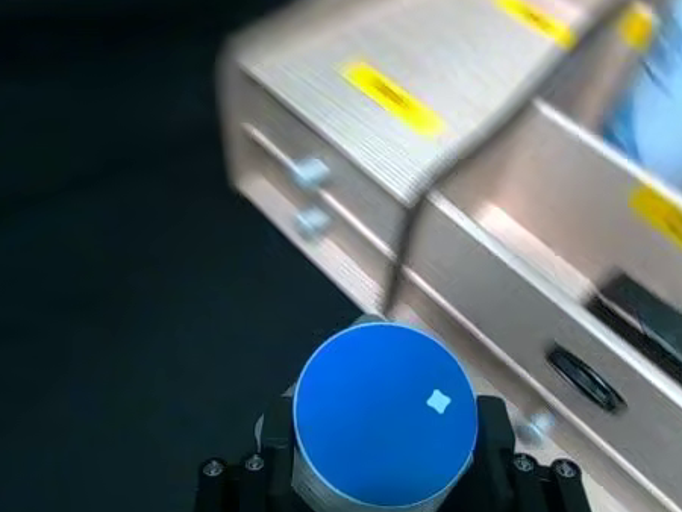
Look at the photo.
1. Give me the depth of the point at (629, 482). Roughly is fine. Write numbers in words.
Twenty-two centimetres
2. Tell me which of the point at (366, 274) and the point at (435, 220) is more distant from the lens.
The point at (366, 274)
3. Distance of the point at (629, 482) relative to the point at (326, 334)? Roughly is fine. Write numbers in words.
Fourteen centimetres
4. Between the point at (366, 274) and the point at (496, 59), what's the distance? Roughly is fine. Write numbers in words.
Twelve centimetres
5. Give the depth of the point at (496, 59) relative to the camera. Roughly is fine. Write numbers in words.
Twenty-eight centimetres
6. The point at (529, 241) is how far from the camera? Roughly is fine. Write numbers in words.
Twenty-six centimetres
